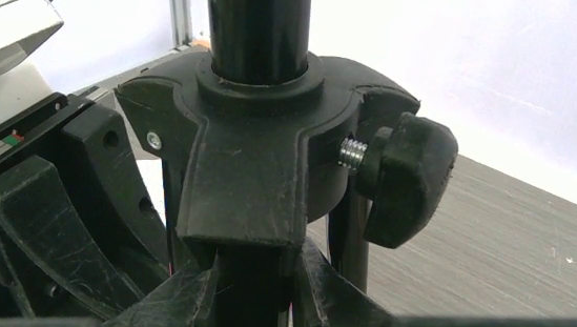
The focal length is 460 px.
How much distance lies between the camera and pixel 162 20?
88.6 cm

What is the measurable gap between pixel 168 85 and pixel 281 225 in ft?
0.173

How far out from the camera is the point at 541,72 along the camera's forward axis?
56.0cm

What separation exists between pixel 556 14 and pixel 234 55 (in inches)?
21.41

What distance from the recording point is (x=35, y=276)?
0.161m

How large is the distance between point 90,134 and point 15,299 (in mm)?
74

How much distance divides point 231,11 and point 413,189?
0.056m

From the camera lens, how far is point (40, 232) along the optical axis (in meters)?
0.146

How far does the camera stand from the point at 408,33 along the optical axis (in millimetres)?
650

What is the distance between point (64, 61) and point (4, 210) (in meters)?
0.718

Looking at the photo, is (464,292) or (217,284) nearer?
(217,284)

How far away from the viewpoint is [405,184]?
10.4cm

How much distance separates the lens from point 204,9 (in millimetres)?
905

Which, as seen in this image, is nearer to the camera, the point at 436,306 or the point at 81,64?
the point at 436,306

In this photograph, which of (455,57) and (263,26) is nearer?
(263,26)

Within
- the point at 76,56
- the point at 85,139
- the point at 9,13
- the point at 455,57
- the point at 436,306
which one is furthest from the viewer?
the point at 76,56

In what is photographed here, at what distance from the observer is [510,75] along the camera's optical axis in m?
0.585

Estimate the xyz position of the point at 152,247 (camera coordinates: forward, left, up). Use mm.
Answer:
(184, 56, -35)

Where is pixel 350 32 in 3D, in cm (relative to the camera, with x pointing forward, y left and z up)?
(71.0, -9.4, 19.9)

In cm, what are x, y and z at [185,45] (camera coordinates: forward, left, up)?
(93.8, 21.2, 24.0)

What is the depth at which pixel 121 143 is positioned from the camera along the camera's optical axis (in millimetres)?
173

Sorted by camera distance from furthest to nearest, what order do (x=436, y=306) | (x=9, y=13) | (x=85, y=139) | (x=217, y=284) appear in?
(x=436, y=306) > (x=85, y=139) > (x=9, y=13) > (x=217, y=284)
